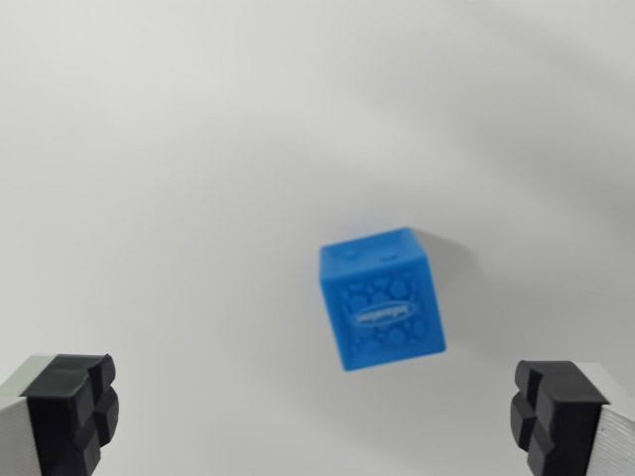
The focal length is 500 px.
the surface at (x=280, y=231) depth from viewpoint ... 28.9 cm.
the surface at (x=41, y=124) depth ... 27.0 cm.
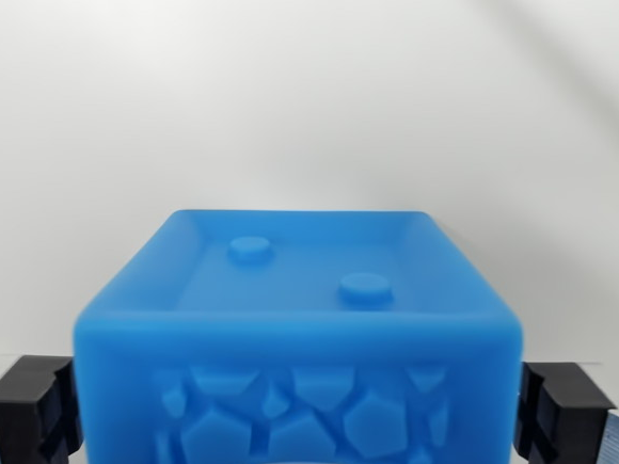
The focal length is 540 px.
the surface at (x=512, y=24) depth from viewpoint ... 10.1 cm.
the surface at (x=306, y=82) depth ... 10.4 cm.
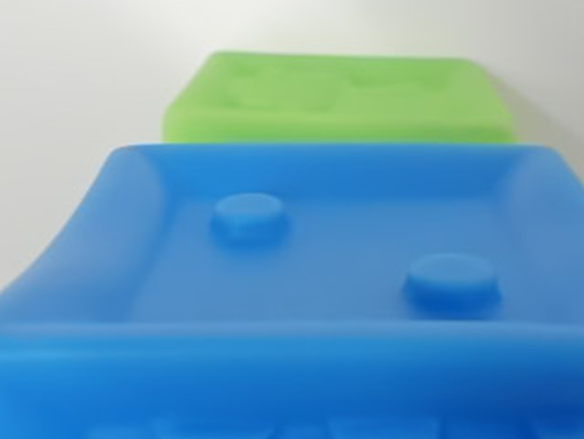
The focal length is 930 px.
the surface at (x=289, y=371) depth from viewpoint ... 6.8 cm.
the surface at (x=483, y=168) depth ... 10.5 cm.
